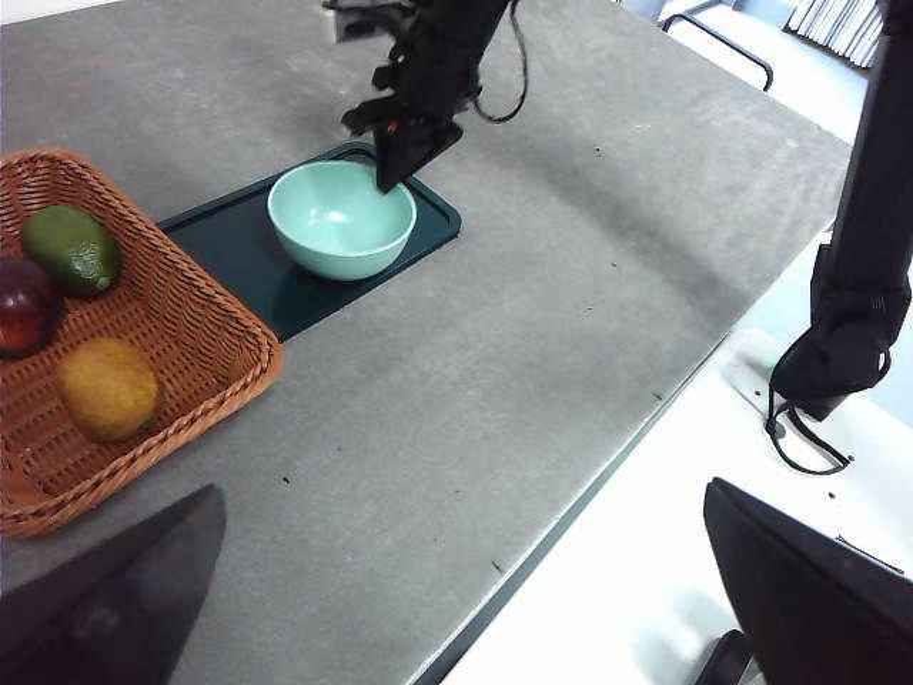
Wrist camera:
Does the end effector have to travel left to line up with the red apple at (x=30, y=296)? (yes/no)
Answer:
yes
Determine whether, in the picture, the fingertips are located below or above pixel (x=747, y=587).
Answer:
above
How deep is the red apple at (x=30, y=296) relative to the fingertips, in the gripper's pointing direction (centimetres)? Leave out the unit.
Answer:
31.4
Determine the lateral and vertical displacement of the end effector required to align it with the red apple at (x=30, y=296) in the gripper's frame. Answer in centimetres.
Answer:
left 29.3, then down 5.2
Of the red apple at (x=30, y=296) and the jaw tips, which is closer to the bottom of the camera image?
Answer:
the jaw tips
